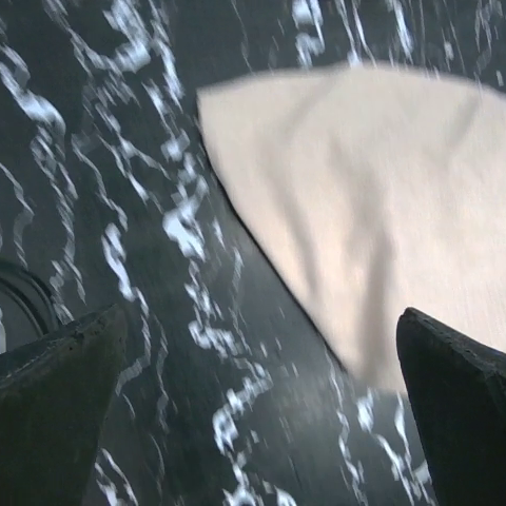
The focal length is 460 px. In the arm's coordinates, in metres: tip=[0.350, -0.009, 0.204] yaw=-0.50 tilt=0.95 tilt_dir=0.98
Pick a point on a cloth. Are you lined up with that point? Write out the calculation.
Cloth: pixel (438, 197)
Going straight down, the gripper lands at: (231, 298)
Error right in the image ≈ 0.151 m
Error up in the image ≈ 0.074 m
Image right, in the arm's axes = (cos(yaw), sin(yaw)) = (cos(-0.50), sin(-0.50)) = (0.878, -0.479)
Image up, in the arm's axes = (-sin(yaw), cos(yaw)) = (0.479, 0.878)
Move = error right × image right + error up × image up = 0.151 × (0.878, -0.479) + 0.074 × (0.479, 0.878) = (0.168, -0.007) m
Goal = tip + move = (0.350, -0.009) + (0.168, -0.007) = (0.518, -0.016) m
Distance to move = √(0.168² + (-0.007)²) = 0.168 m
Lined up (within 0.02 m)? 0.168 ≥ 0.02, so no
